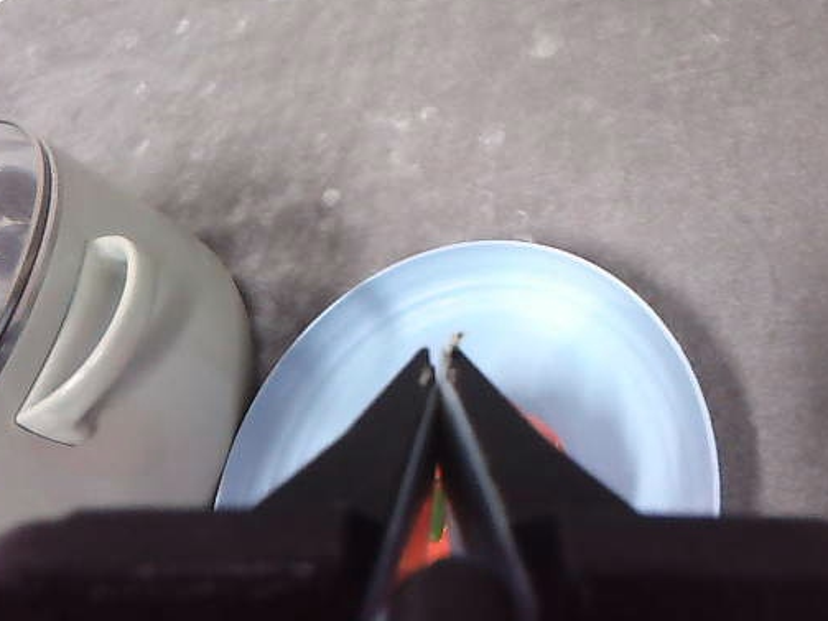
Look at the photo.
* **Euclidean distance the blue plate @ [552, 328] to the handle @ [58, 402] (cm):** 18
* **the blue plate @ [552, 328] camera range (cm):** 30
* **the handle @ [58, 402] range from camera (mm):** 241
